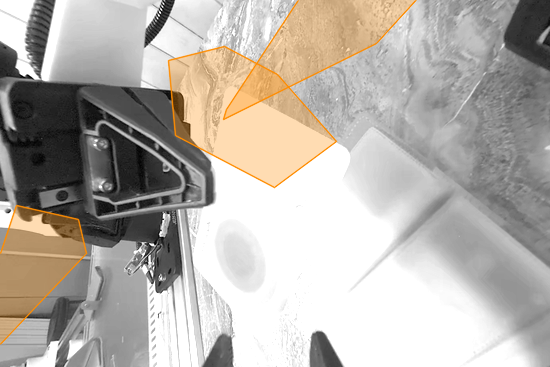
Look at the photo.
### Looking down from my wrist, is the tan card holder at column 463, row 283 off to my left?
No.

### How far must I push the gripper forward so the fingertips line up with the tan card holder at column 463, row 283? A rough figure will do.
Looks like 4 cm.

